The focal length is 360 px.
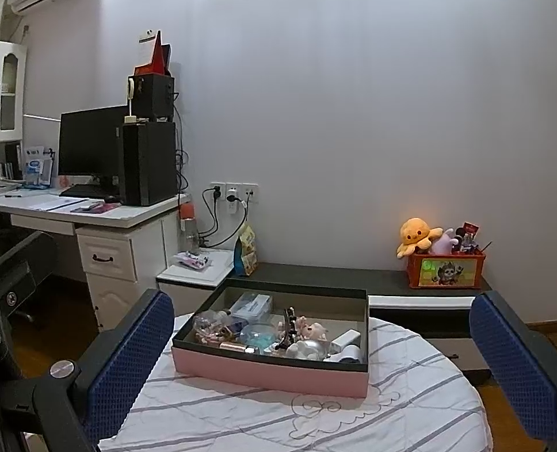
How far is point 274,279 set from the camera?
155.8cm

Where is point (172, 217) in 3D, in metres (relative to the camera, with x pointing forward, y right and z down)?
(1.606, -0.492, -0.032)

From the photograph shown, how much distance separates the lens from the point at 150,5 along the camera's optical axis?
5.222 feet

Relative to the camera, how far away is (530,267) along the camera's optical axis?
1.463 metres

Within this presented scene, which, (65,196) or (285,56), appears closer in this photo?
(285,56)

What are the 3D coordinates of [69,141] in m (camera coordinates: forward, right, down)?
(1.700, -1.185, -0.435)

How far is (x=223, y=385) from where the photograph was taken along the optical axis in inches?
18.38

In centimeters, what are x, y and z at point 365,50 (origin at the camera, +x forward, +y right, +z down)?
(141.8, 37.7, -78.2)

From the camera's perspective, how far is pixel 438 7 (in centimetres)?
128.6

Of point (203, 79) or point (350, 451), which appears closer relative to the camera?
point (350, 451)

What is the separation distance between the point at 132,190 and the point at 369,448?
1406mm

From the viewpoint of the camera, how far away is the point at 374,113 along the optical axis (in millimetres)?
1476

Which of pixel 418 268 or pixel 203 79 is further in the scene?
pixel 203 79

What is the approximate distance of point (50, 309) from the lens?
189.1 cm

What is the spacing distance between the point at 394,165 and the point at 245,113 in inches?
28.69

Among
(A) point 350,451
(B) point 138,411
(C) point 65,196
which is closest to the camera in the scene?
(A) point 350,451

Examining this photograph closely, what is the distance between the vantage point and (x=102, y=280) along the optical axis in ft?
4.513

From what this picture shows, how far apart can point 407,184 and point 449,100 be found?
435mm

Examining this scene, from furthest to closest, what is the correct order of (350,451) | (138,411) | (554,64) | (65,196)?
1. (65,196)
2. (554,64)
3. (138,411)
4. (350,451)

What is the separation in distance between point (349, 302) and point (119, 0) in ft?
6.741

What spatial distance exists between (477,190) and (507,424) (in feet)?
3.471

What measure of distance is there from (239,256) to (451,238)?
0.925 metres

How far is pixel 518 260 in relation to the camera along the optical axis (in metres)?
1.472
